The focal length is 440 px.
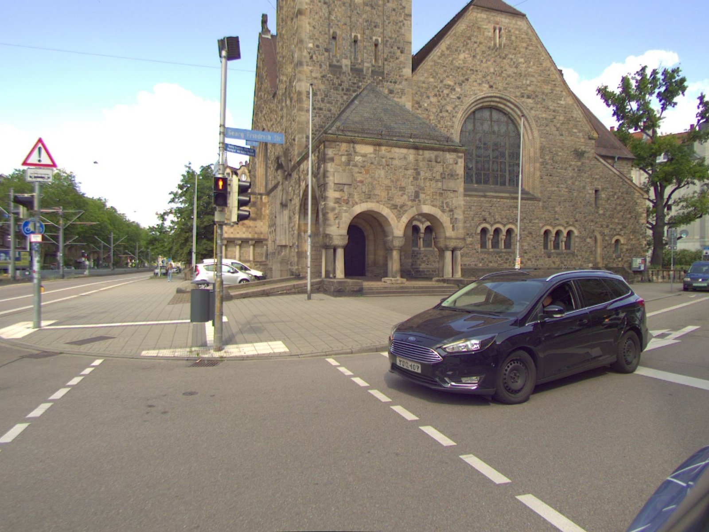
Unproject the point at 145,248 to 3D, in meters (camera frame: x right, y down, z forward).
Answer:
(-25.11, -2.02, 51.30)

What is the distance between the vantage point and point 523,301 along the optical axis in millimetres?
6918

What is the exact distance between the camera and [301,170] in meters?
23.1

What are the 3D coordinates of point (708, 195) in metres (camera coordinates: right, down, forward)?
(38.57, -7.40, 50.55)

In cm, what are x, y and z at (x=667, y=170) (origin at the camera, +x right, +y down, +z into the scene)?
(3426, -1014, 5043)

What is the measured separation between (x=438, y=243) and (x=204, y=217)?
30.7m

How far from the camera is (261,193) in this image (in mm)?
33563

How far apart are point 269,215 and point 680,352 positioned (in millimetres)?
28272

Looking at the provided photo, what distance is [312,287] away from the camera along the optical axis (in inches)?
743

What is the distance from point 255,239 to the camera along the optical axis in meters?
33.4

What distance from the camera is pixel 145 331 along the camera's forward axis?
997 centimetres

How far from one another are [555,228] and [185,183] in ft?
132

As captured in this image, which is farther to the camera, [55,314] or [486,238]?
[486,238]

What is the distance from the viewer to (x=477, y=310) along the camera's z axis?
5.83m

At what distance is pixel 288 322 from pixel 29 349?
550 cm

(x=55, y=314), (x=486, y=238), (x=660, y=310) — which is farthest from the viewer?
(x=486, y=238)

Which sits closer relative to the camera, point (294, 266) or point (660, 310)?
point (660, 310)

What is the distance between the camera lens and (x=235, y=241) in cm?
3297

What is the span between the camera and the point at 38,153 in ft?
34.4

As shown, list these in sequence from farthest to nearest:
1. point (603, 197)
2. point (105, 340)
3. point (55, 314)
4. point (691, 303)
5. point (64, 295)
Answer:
point (603, 197)
point (64, 295)
point (691, 303)
point (55, 314)
point (105, 340)

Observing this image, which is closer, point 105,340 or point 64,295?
point 105,340

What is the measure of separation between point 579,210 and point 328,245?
2258 cm

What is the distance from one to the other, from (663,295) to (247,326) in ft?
71.9
